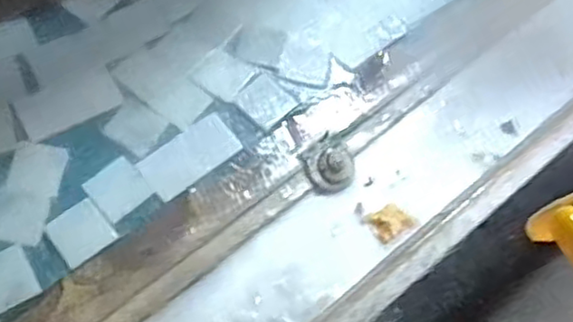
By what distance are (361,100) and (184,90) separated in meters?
0.171

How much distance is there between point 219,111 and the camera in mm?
617

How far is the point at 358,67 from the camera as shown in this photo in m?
0.662

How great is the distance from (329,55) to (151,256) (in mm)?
263

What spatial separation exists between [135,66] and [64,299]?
220 mm

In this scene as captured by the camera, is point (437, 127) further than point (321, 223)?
Yes

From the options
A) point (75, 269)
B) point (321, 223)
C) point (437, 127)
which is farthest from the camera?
point (437, 127)

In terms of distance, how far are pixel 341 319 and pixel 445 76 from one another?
333mm

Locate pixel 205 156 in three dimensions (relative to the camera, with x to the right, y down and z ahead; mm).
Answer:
(-73, -4, 600)

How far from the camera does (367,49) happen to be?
0.672 meters

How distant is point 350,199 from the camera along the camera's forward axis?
0.623m

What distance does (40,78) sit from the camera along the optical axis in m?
0.595

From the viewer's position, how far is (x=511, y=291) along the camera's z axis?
0.867m

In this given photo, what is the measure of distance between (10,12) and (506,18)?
20.43 inches

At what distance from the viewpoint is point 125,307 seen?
544mm

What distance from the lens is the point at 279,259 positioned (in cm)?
59.0

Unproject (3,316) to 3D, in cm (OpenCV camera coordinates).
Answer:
(-22.4, 12.3, 51.6)

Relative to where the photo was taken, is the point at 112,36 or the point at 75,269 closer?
the point at 75,269

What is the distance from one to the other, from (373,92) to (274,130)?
0.109m

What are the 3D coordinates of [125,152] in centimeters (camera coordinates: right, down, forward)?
(-14.5, -0.8, 58.9)

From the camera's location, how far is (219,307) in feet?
1.868

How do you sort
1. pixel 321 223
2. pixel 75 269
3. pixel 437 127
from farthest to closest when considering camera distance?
pixel 437 127
pixel 321 223
pixel 75 269

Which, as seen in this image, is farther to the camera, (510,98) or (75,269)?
(510,98)
